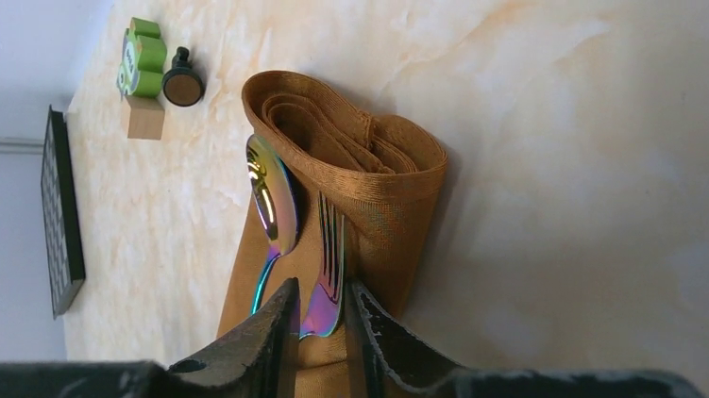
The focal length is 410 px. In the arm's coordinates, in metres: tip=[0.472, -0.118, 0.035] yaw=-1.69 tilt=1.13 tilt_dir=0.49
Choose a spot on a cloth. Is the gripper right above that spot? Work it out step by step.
Cloth: pixel (359, 156)
Going straight down, the gripper lands at: (322, 285)
Gap right in the image ≈ 0.017 m
Gap up in the image ≈ 0.045 m
Image right, in the arm's axes = (cos(yaw), sin(yaw)) = (cos(-1.69), sin(-1.69)) = (-0.119, -0.993)
Image up, in the arm's axes = (-sin(yaw), cos(yaw)) = (0.993, -0.119)
Move = gap right × image right + gap up × image up = 0.017 × (-0.119, -0.993) + 0.045 × (0.993, -0.119) = (0.043, -0.022) m
Target = tip + move = (0.472, -0.118) + (0.043, -0.022) = (0.515, -0.140) m
Length of the move = √(0.043² + (-0.022)²) = 0.048 m
Lined up (within 0.02 m)? 0.048 ≥ 0.02, so no
